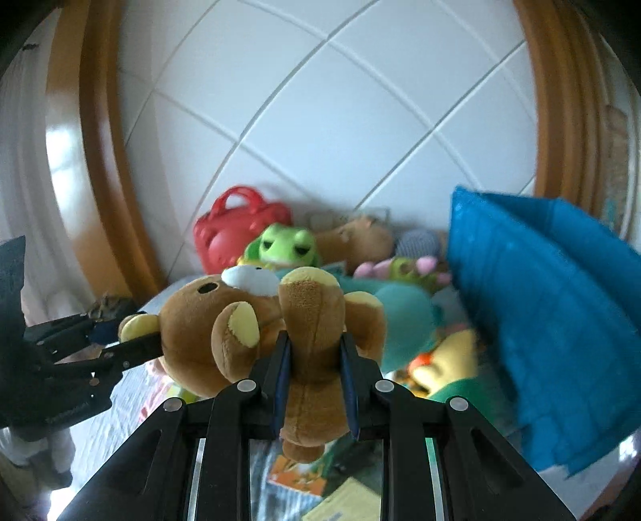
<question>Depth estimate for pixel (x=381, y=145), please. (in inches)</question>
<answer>Around 26 inches</answer>
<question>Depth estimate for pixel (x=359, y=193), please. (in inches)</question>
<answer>Around 29 inches</answer>
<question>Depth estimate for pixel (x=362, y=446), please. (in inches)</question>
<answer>Around 12 inches</answer>
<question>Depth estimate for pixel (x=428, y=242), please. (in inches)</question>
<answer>Around 25 inches</answer>
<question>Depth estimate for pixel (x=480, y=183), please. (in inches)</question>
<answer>Around 27 inches</answer>
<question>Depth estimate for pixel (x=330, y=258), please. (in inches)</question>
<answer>Around 26 inches</answer>
